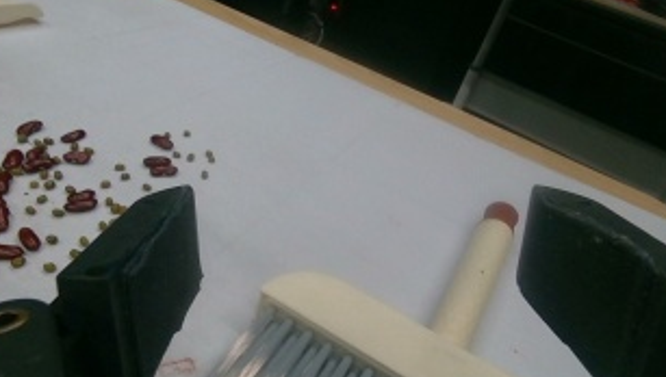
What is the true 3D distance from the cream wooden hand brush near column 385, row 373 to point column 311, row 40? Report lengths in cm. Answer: 192.3 centimeters
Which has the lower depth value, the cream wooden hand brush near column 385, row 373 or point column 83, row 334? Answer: point column 83, row 334
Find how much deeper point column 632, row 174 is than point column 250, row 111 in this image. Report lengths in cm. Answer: 120.1 centimeters
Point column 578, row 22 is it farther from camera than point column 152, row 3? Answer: yes
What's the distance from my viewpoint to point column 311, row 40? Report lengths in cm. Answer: 198.3 centimeters
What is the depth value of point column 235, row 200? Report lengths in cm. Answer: 27.9 centimeters
